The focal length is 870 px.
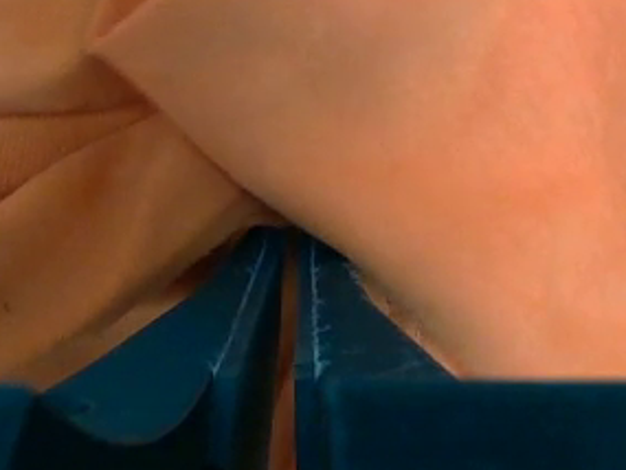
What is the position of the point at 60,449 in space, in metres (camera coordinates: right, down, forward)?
(-0.013, 0.011, 0.045)

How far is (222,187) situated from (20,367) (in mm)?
40

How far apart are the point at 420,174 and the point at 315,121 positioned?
0.020 m

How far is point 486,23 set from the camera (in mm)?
134

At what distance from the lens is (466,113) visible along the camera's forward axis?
137 millimetres

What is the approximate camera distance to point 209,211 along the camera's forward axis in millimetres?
131

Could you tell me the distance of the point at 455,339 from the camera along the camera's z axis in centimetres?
14.8

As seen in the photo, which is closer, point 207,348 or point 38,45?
point 207,348

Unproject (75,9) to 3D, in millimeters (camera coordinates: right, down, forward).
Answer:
(-34, -32, 121)

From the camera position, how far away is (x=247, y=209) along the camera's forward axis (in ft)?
0.440

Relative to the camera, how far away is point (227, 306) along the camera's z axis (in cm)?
10.8

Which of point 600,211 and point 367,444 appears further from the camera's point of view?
point 600,211

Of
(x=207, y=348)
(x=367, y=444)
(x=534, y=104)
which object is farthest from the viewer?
(x=534, y=104)

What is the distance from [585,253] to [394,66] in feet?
0.168

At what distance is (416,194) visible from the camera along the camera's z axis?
13.7 centimetres

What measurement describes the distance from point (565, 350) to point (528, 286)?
0.055 feet

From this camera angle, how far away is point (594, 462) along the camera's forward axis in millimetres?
34

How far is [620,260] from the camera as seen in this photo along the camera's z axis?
15.6 centimetres

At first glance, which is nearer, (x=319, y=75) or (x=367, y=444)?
(x=367, y=444)

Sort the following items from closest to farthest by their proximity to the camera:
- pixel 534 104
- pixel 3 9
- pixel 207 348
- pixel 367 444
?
pixel 367 444, pixel 207 348, pixel 3 9, pixel 534 104

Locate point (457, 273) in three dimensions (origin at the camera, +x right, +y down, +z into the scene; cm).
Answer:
(2.4, 0.6, 14.4)

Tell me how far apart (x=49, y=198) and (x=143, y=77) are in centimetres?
2.2

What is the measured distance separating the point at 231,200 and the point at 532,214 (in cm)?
5.2
